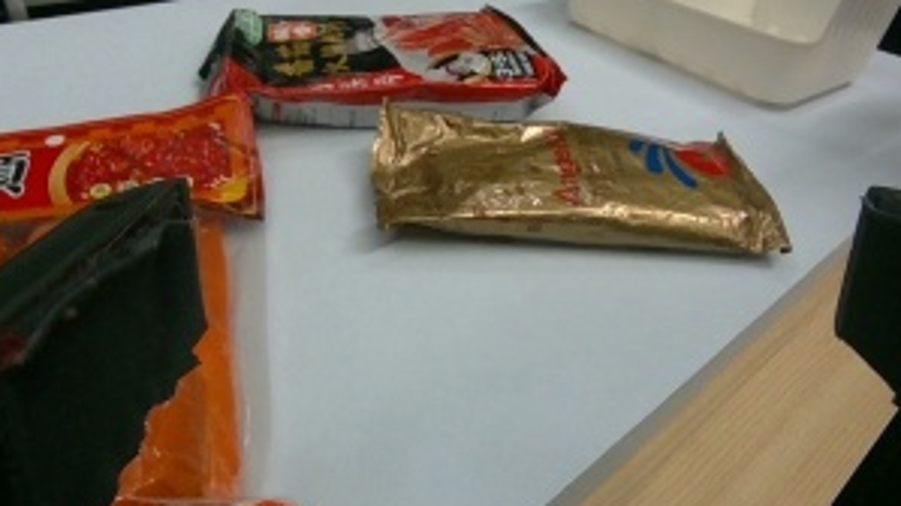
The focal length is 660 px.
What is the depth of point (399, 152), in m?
0.320
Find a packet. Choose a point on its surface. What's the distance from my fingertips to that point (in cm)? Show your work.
Where the fingertips would meet: pixel (517, 222), depth ≈ 11.2 cm
Packet: pixel (552, 182), depth ≈ 29.9 cm
Forward = object depth - fingertip depth = 29.9 - 11.2 = 18.7 cm
Right of the fingertips ≈ 3.4 cm
Down from the fingertips ≈ -0.7 cm
Distance = √(forward² + right² + down²) = √(18.7² + 3.4² + (-0.7)²) = 19.0 cm
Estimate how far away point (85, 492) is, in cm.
6.3
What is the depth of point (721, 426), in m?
0.245
